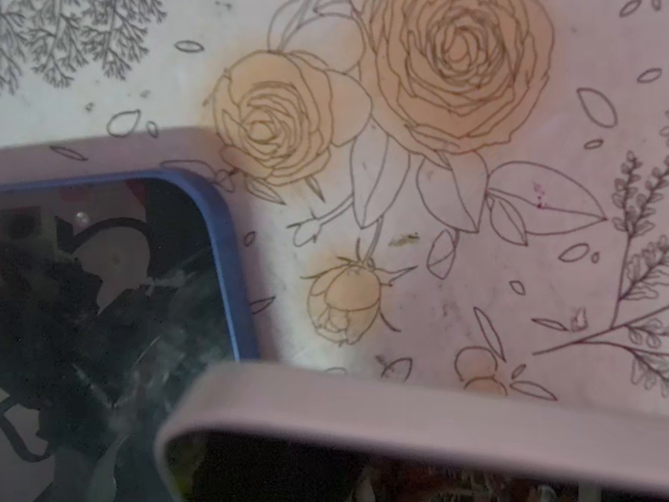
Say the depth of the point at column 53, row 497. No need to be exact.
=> It's 15 centimetres away.
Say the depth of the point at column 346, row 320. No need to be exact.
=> It's 12 centimetres away.
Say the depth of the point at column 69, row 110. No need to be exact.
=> It's 13 centimetres away.
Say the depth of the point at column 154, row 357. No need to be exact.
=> It's 13 centimetres away.
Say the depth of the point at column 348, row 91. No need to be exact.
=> It's 11 centimetres away.
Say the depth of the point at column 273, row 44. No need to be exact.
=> It's 11 centimetres away.
